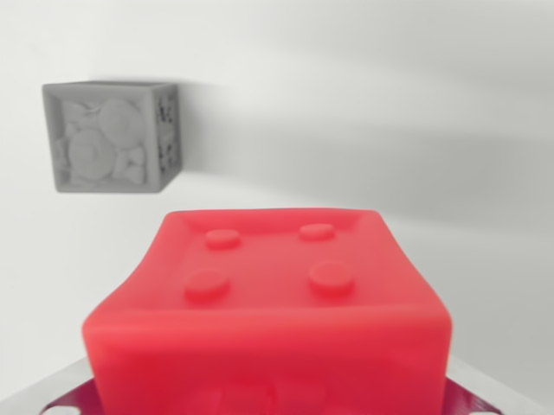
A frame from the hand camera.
What's the length of the vector from the red cube located at (325,293) to the grey cube located at (114,136)? Answer in metres.
approximately 0.18 m
Looking at the grey cube located at (114,136), how wide is it? Answer in metres.
approximately 0.07 m
Can you tell how far the red cube located at (325,293) is from the camera? Answer in metres.
approximately 0.07 m
What's the depth of the grey cube located at (114,136) in this frame? Answer in metres.
approximately 0.22 m
